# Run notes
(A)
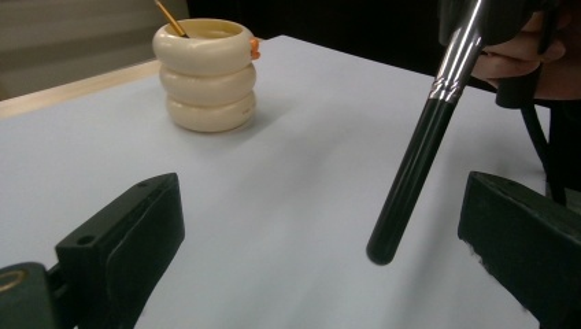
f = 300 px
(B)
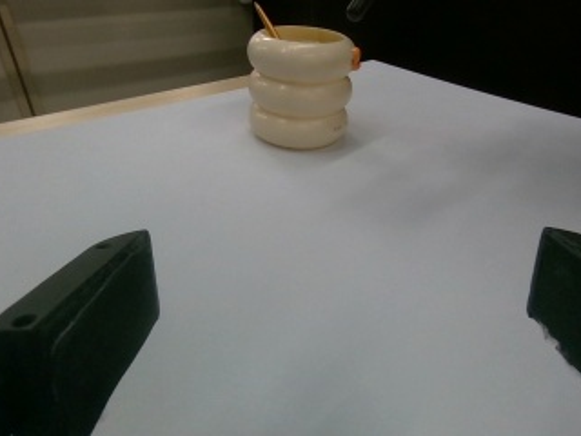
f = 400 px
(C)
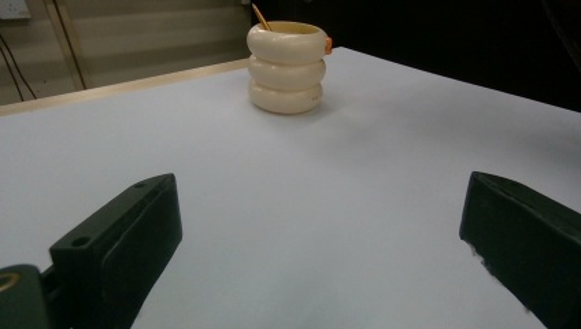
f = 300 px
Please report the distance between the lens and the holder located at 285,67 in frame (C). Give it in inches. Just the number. 13.9
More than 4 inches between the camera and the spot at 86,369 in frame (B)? no
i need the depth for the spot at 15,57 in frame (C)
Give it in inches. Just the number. 43.7
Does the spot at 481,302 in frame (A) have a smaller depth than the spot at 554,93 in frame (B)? yes
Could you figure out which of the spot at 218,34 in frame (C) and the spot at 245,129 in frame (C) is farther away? spot at 218,34 in frame (C)
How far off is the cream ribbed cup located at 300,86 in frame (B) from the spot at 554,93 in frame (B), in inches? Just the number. 28.3
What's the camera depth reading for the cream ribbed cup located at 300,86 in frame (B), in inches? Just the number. 13.9
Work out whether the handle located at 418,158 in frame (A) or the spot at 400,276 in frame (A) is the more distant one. spot at 400,276 in frame (A)
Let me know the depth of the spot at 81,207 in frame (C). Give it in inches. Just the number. 9.1
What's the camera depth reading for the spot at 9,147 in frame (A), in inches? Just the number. 11.3
